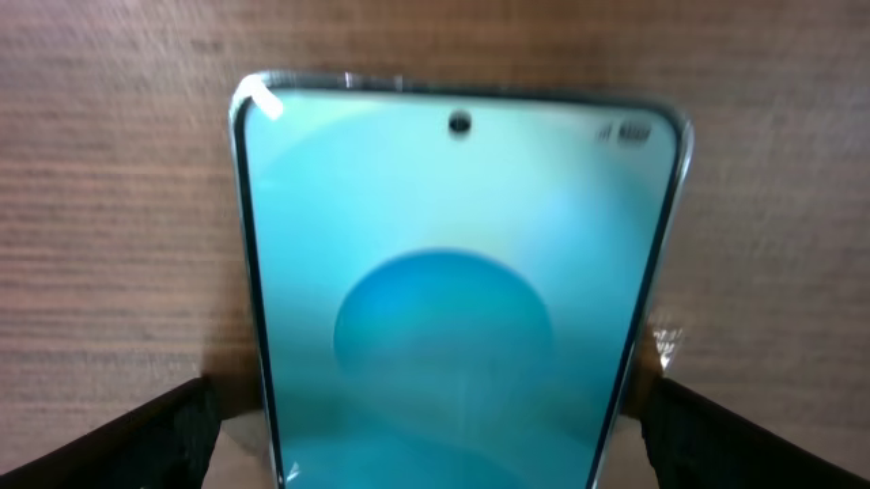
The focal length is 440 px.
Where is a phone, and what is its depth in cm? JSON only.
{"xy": [457, 209], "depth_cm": 7.2}
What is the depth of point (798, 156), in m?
0.077
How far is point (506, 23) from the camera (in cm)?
6.9
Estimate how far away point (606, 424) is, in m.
0.093
